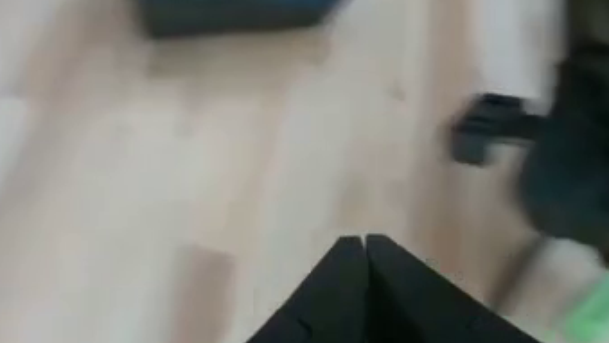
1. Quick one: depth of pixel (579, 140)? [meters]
Roughly 0.25 meters.
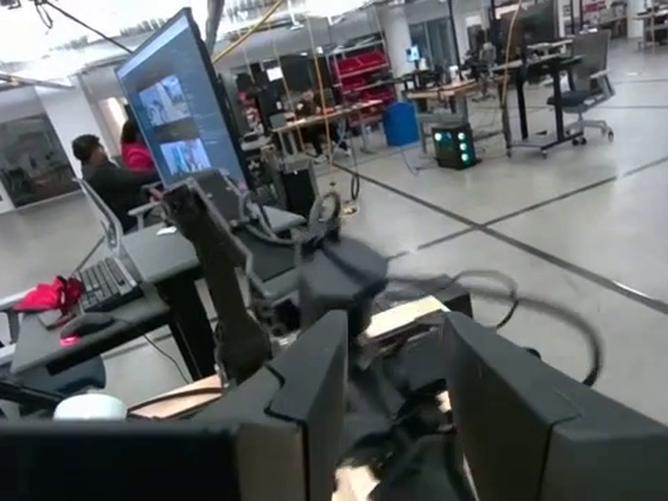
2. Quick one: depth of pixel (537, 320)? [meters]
Roughly 2.26 meters.
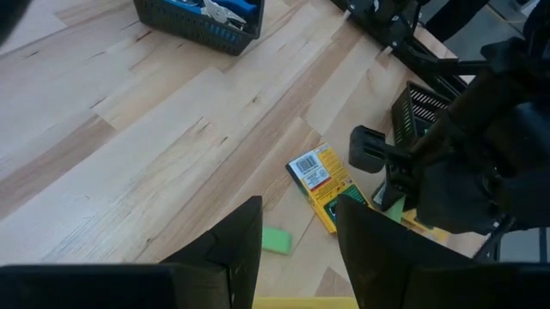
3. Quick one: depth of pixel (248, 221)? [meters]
Roughly 0.08 meters.
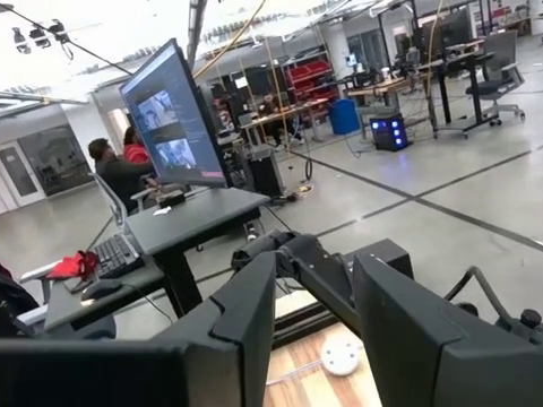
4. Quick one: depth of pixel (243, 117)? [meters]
Roughly 5.38 meters.
